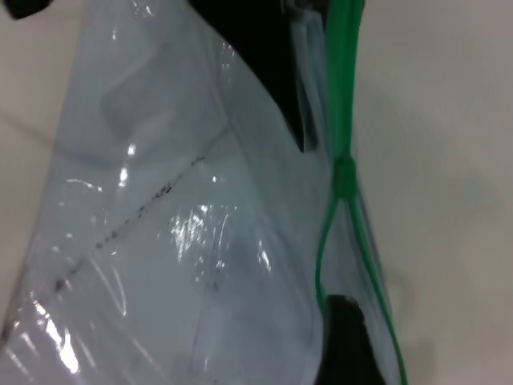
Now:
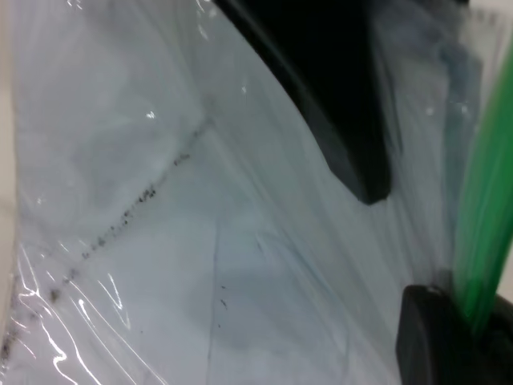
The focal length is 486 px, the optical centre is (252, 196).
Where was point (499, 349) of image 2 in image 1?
on the gripper
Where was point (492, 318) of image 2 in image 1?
on the gripper
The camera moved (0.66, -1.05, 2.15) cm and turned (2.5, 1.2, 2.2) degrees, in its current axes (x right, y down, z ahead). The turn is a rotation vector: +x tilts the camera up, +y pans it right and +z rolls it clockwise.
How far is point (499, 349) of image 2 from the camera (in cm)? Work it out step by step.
Same point in image 1: it moves with the camera, so can't triangulate
Estimated depth ~ 9.9 cm
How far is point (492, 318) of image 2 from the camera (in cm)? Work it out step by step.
Same point in image 1: it moves with the camera, so can't triangulate
Estimated depth ~ 10.9 cm
